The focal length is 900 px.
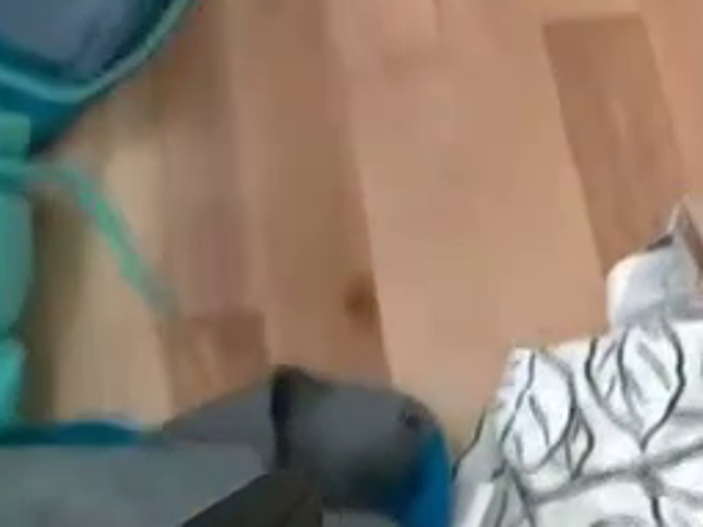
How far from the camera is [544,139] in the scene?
366 millimetres

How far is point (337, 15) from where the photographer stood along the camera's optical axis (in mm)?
392

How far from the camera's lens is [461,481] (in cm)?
30.2

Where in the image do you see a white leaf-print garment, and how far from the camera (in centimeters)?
[632, 470], 27.0 centimeters

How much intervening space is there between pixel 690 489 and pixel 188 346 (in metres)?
0.182

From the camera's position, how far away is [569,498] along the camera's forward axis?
11.07 inches

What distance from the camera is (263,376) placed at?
322 millimetres

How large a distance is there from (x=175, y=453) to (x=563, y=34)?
9.50 inches

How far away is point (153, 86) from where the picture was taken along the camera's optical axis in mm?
378

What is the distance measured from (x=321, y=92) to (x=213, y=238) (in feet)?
0.254

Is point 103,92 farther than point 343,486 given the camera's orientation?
Yes

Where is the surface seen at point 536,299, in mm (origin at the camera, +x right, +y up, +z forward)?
(71, -14, 337)

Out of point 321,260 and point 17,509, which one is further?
point 321,260

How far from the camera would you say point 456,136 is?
0.367 metres

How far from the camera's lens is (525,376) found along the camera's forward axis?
11.30 inches

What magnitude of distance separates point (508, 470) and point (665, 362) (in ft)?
0.211

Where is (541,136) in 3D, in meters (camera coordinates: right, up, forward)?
(0.079, 0.051, 0.366)
